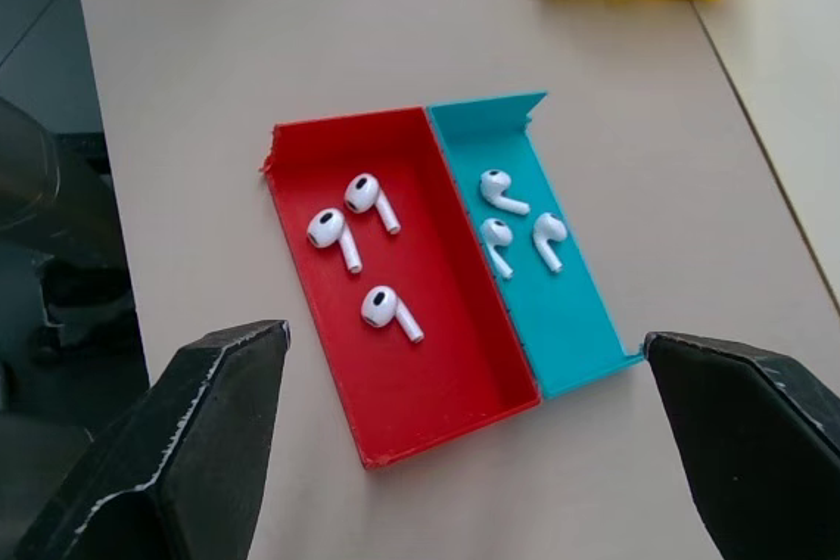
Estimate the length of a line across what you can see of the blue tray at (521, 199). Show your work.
Real span ≈ 15.1 cm
Endpoints: (485, 99), (587, 384)
Span in pixels = √((587 − 485)² + (384 − 99)²) = 303 px
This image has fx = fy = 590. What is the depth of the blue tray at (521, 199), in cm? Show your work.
Depth = focal length × real span ÷ span in pixels = 590 × 15.1 ÷ 303 = 29.4 cm
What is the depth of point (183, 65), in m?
0.277
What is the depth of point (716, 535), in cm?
8.3
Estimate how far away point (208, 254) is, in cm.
25.2
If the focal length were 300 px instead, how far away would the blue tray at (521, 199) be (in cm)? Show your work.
Depth = focal length × real span ÷ span in pixels = 300 × 15.1 ÷ 303 = 15.0 cm
